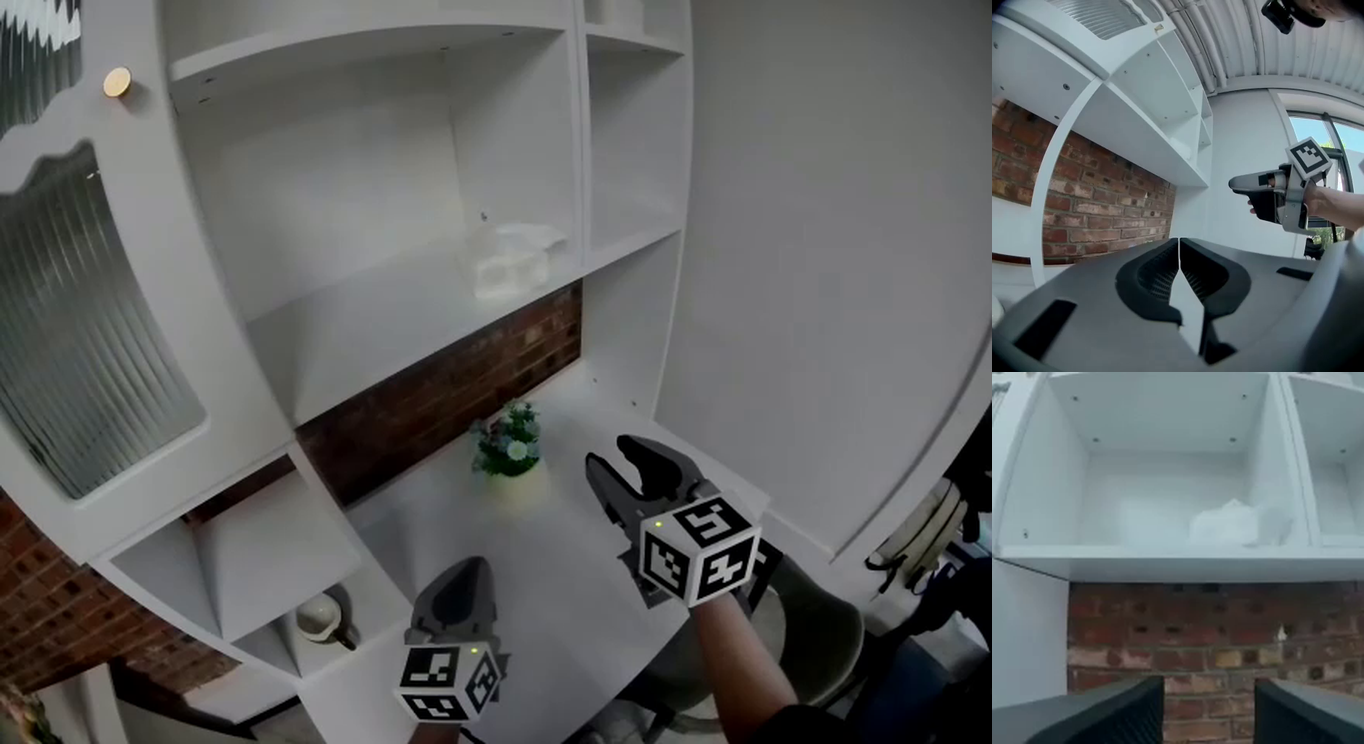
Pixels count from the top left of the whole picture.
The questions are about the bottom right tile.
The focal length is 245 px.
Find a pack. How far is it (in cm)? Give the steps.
Location: (1232, 524)
Endpoints: (1190, 524), (1288, 524)
Apparent span = 1288 − 1190 = 98 px
Physical span ≈ 12.5 cm
Depth = focal length × physical span / apparent span = 245 × 12.5 / 98 = 31.2 cm
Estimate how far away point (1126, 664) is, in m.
0.526
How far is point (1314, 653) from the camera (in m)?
0.572
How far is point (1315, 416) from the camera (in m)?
0.440
